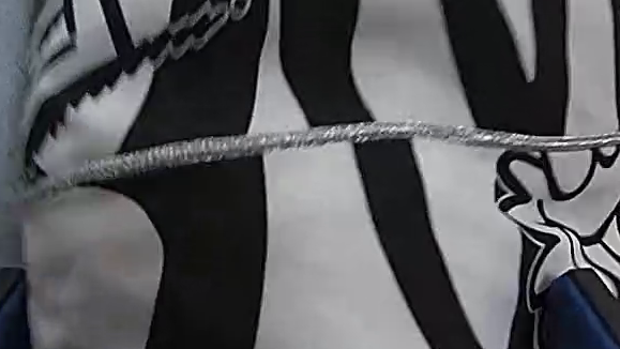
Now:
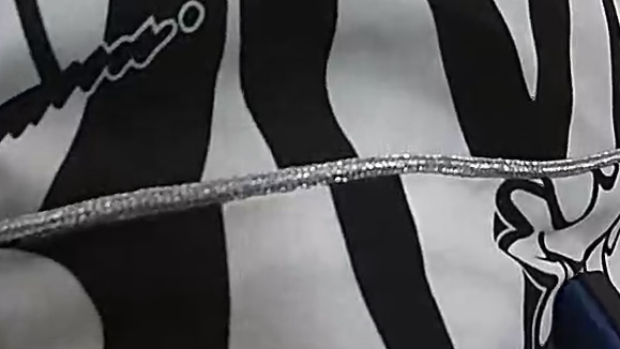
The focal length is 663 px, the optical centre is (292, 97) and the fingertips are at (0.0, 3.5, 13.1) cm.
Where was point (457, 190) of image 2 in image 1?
[462, 156]
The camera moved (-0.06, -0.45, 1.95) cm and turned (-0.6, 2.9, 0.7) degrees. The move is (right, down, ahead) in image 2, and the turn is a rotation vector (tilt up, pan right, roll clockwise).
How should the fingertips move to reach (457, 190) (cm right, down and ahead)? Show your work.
Same point in image 1: (462, 156)
Lens distortion: small
With the camera's turn undone = (462, 156) rotated by (0.6, -2.9, -0.7) degrees = (427, 147)
Shift in y = 147 - 190 = -43 px
Pixels from centre = 147 - 97 = 50 px
Depth = (focal length · move down - pixels from centre · move ahead) / shift = (663 · (-0.45) - 50 · 1.95) / (-43) = (-298.35 - 97.5) / (-43) = -395.85 / (-43) = 9.2 cm
Right of the camera = (x - centre x) · depth / focal length = (457 - 292) · 9.2 / 663 = 2.3 cm
Down from the camera = (y - centre y) · depth / focal length = (190 - 97) · 9.2 / 663 = 1.3 cm
Offset = (right, down, depth) - fingertips = (2.3, 1.3, 9.2) - (0.0, 3.5, 13.1) = (2.3, -2.2, -3.9) cm
Between the fingers? no
